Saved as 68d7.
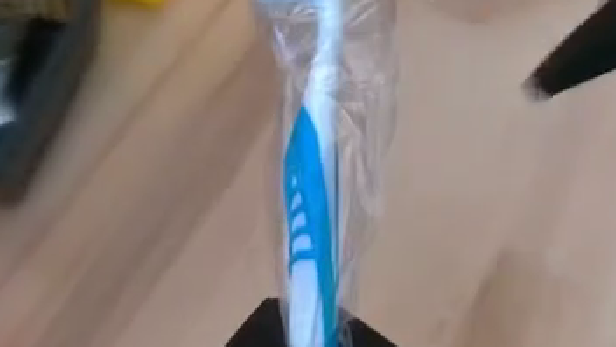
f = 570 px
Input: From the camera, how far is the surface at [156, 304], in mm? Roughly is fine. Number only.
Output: 204
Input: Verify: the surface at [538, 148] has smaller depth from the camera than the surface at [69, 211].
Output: No.
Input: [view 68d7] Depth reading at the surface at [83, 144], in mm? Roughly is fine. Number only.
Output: 229
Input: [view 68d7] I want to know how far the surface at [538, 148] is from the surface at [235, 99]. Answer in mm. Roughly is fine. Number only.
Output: 136
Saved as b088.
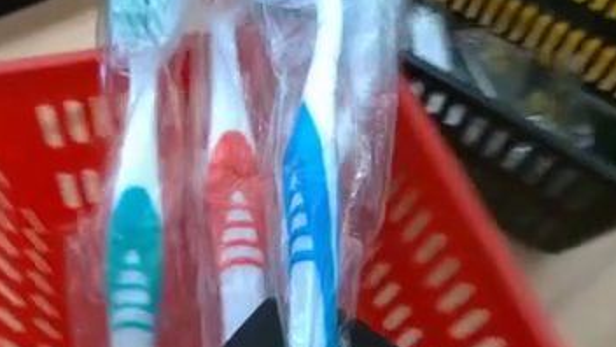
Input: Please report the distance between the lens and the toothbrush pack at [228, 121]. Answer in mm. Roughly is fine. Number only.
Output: 121
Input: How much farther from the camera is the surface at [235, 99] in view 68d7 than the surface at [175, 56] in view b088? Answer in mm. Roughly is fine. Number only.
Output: 118
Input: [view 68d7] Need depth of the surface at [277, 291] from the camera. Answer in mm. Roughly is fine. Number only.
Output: 213
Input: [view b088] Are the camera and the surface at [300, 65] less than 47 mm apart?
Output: No.
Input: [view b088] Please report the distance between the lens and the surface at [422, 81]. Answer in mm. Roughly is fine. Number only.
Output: 167
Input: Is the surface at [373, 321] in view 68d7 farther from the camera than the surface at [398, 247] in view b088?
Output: Yes.
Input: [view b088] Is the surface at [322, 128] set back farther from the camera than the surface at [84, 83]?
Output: No.
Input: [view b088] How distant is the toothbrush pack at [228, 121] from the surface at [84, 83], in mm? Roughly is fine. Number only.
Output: 43
